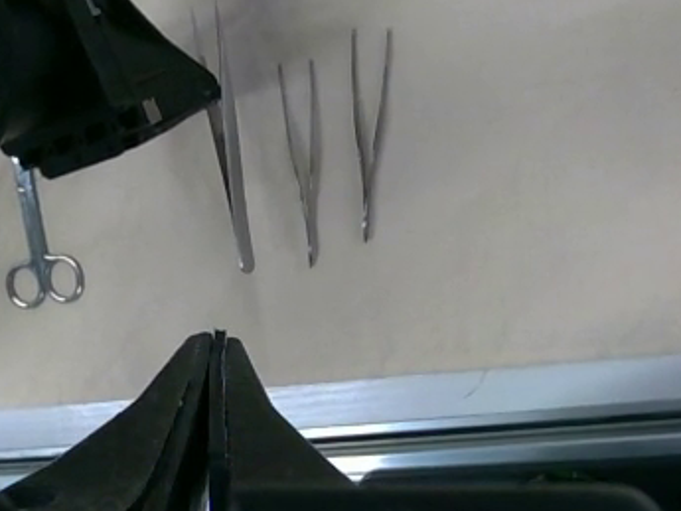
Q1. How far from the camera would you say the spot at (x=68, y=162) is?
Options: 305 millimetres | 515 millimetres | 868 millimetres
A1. 305 millimetres

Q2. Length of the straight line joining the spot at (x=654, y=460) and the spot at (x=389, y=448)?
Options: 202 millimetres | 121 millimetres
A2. 121 millimetres

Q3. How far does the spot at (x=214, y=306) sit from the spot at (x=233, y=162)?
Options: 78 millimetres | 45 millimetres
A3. 78 millimetres

